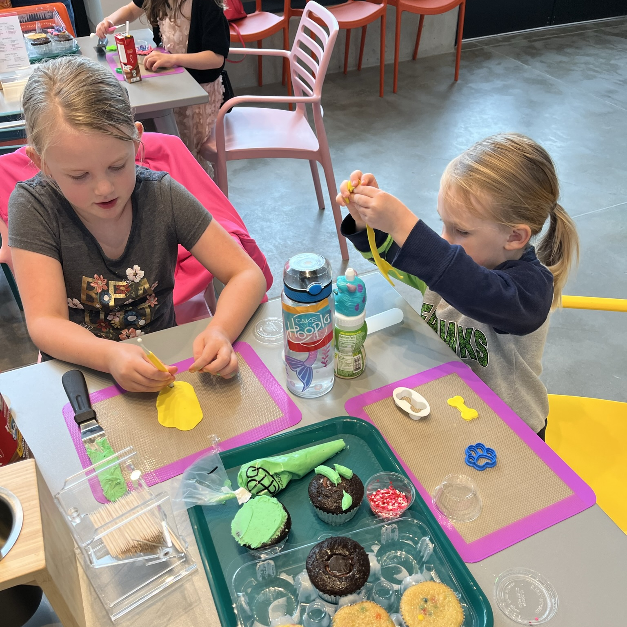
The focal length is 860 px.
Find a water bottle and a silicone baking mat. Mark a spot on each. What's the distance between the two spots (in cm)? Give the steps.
Water bottle: at (308, 324), depth ≈ 111.2 cm
Silicone baking mat: at (443, 450), depth ≈ 112.1 cm
Gap across the image ≈ 24.0 cm
Depth gap = 112.1 - 111.2 = 0.9 cm
Total distance = √(gap across the image² + depth gap²) = √(24.0² + 0.9²) = 24.0 cm
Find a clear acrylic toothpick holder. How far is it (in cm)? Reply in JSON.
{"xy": [123, 533], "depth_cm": 98.2}
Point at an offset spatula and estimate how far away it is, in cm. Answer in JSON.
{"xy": [93, 435], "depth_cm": 112.1}
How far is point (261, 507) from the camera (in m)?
1.039
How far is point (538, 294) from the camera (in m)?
1.292
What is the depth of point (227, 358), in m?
1.213
